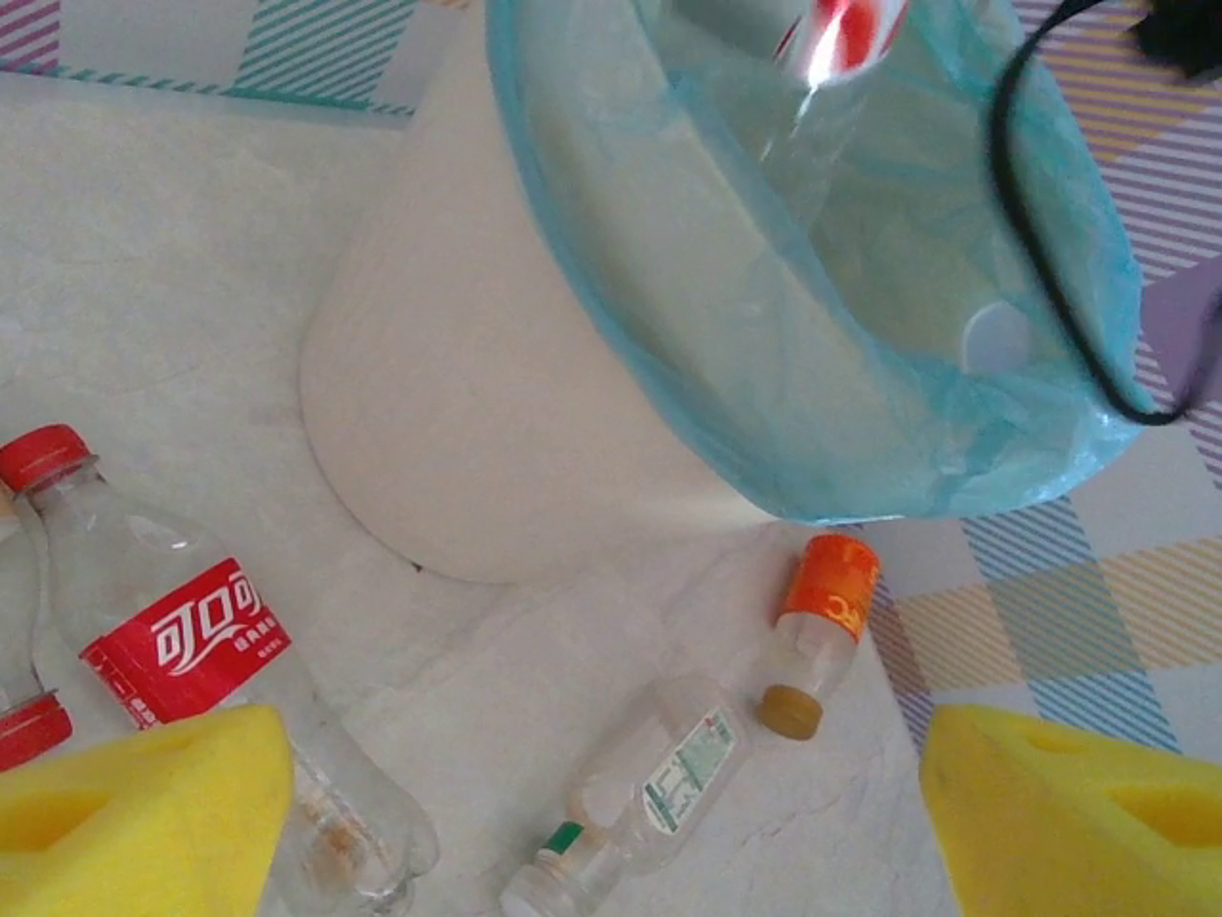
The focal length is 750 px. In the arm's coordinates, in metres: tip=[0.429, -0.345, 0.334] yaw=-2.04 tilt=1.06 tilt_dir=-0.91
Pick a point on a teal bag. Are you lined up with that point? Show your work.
Teal bag: pixel (631, 251)
Going straight down, the gripper lands at: (166, 801)
Offset right in the image ≈ 0.030 m
Offset up in the image ≈ 0.115 m
Image right, in the arm's axes = (cos(yaw), sin(yaw)) = (cos(-2.04), sin(-2.04)) = (-0.452, -0.892)
Image up, in the arm's axes = (-sin(yaw), cos(yaw)) = (0.892, -0.452)
Move = offset right × image right + offset up × image up = 0.030 × (-0.452, -0.892) + 0.115 × (0.892, -0.452) = (0.089, -0.079) m
New position = tip + move = (0.429, -0.345) + (0.089, -0.079) = (0.518, -0.424) m
Distance to move = √(0.089² + (-0.079)²) = 0.119 m
Lined up (within 0.02 m)? 0.119 ≥ 0.02, so no
